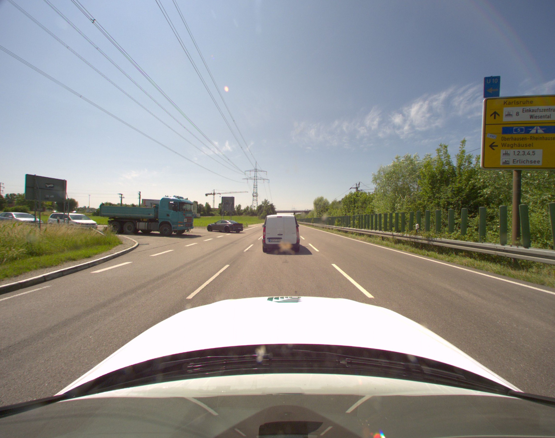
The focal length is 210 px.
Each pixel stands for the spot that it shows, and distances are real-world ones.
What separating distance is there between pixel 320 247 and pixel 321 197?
42.6m

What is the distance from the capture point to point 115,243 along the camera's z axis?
1150cm

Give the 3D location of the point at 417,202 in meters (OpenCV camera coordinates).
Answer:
(9.23, -1.00, 14.04)

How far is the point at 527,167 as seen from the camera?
7.17 m

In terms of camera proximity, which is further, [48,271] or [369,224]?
[369,224]

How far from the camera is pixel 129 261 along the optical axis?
788 centimetres

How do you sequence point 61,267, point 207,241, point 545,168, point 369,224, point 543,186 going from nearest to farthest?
point 61,267 < point 545,168 < point 543,186 < point 207,241 < point 369,224

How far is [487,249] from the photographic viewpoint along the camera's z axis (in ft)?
21.7

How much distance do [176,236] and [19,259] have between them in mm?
11087

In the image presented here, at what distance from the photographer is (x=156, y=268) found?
21.5 ft

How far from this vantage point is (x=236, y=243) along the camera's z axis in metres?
13.2

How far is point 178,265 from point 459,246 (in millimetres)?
10029

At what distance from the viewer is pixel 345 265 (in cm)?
681

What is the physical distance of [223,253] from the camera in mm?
9296

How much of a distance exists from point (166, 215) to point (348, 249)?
1531 centimetres

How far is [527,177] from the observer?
29.2 feet

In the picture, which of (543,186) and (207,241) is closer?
(543,186)

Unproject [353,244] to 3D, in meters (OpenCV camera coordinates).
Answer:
(4.24, 1.58, 12.18)

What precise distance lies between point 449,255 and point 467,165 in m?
6.10

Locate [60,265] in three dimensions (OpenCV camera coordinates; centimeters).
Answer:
(-694, 148, 652)

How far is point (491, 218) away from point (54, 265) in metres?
18.5

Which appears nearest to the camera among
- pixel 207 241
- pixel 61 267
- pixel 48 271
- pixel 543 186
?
pixel 48 271

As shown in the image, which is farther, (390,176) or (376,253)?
(390,176)
